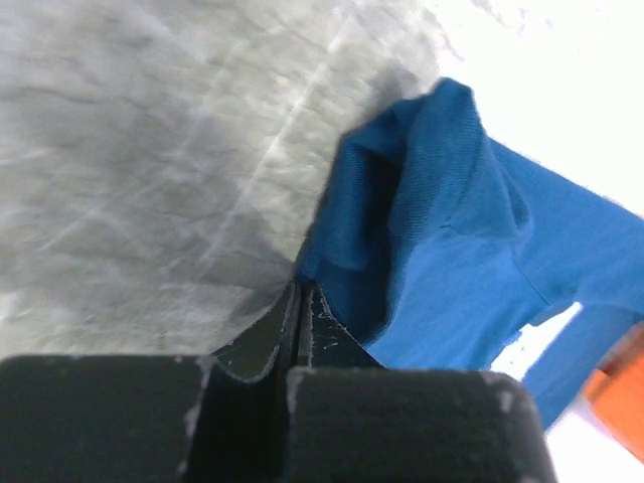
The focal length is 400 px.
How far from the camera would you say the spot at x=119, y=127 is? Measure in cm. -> 9.1 centimeters.
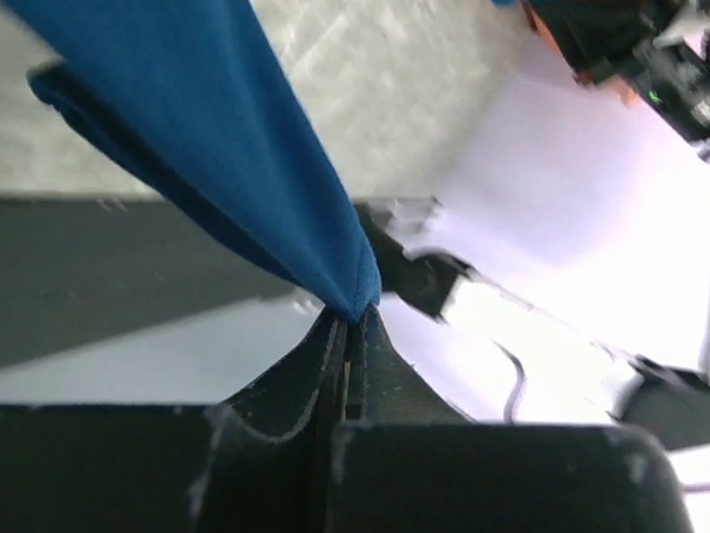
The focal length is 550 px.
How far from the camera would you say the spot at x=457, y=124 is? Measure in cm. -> 74.2 centimeters.
